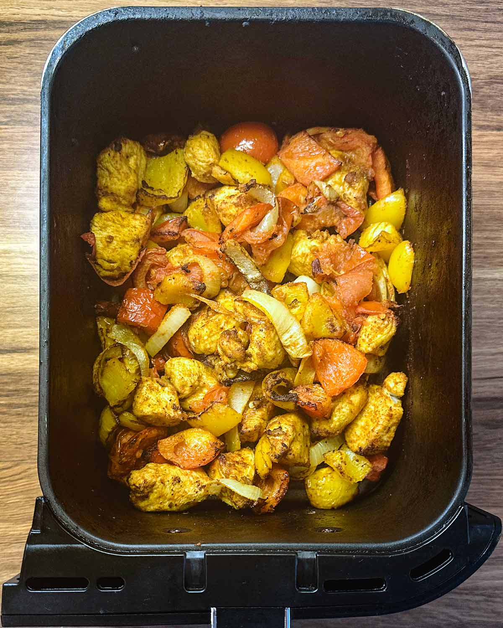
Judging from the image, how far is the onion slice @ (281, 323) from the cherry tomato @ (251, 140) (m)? around 0.11 metres
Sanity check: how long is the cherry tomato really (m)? around 0.03 metres
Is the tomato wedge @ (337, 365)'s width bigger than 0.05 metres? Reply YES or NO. NO
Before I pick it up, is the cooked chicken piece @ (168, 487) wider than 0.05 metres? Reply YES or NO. NO
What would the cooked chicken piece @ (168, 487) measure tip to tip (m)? around 0.05 metres
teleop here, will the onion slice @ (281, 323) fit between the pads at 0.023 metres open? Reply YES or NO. YES
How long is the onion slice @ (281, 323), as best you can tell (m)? around 0.04 metres
